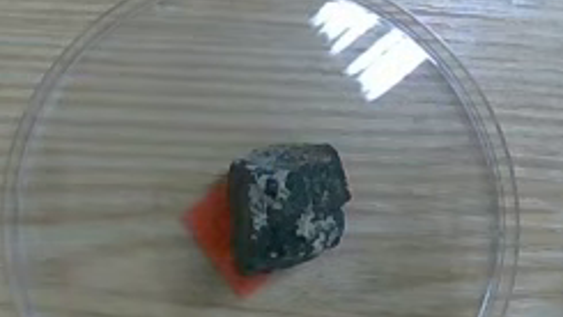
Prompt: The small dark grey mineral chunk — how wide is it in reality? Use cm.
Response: 2.0

